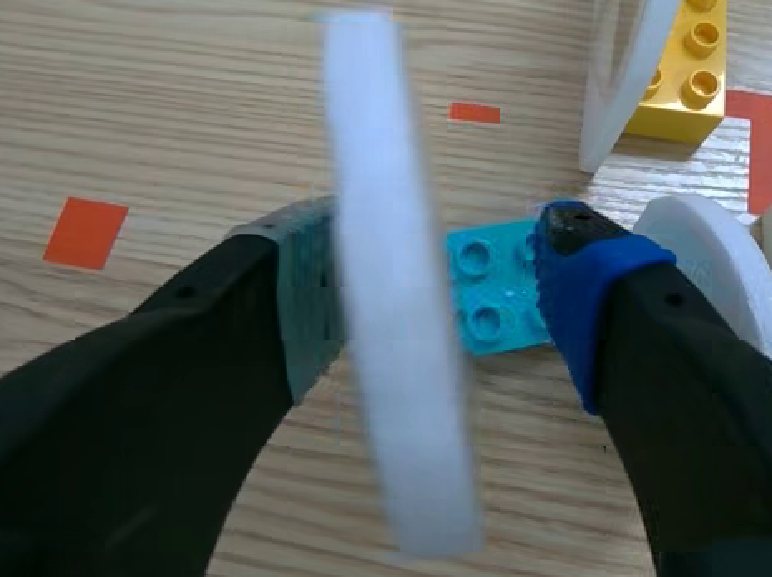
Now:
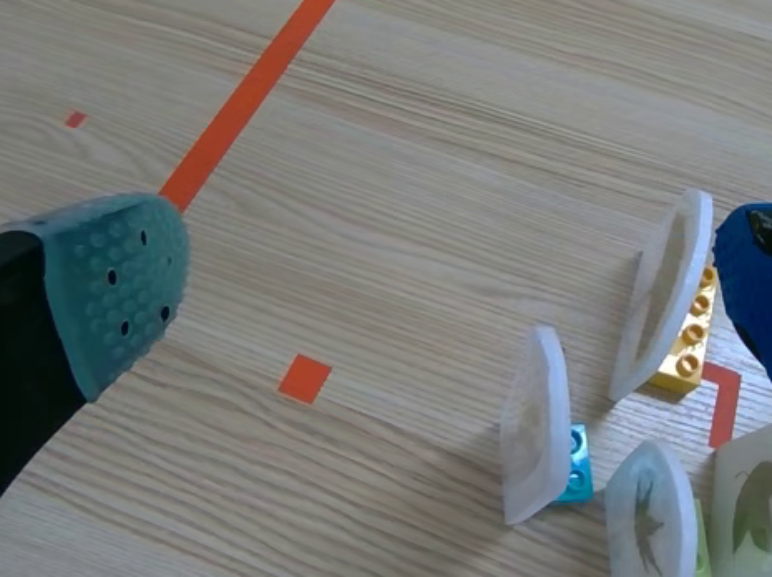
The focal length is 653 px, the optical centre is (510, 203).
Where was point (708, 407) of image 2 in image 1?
[738, 155]
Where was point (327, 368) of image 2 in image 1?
[121, 211]
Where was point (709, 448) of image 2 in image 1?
[750, 216]
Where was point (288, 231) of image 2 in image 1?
[22, 15]
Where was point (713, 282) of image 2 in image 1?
out of view
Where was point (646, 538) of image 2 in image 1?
hidden
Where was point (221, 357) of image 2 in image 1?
out of view
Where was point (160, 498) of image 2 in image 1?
out of view
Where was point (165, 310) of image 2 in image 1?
on the gripper
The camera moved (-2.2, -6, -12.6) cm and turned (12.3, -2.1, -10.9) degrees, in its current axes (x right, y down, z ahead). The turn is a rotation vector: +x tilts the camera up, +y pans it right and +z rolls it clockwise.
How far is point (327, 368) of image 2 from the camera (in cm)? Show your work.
In image 1: (121, 211)
Lens distortion: small
With the camera's turn undone = (121, 211) rotated by (-12.3, 2.1, 10.9) degrees = (140, 279)
Parallax in x = 140 − 327 = -187 px
Pixels from centre = 140 − 510 = -370 px
Depth = (focal length × move right − pixels from centre × move ahead) ÷ parallax = (653 × (-2.2) − (-370) × (-12.6)) ÷ (-187) = (-1436.6 − 4662) ÷ (-187) = -6098.6 ÷ (-187) = 32.6 cm
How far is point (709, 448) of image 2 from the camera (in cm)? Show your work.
In image 1: (750, 216)
Lens distortion: small
With the camera's turn undone = (750, 216) rotated by (-12.3, 2.1, 10.9) degrees = (766, 410)
Parallax in x = 766 − 709 = 57 px
Pixels from centre = 766 − 510 = 256 px
Depth = (focal length × move right − pixels from centre × move ahead) ÷ parallax = (653 × (-2.2) − 256 × (-12.6)) ÷ 57 = (-1436.6 − (-3225.6)) ÷ 57 = 1789 ÷ 57 = 31.4 cm
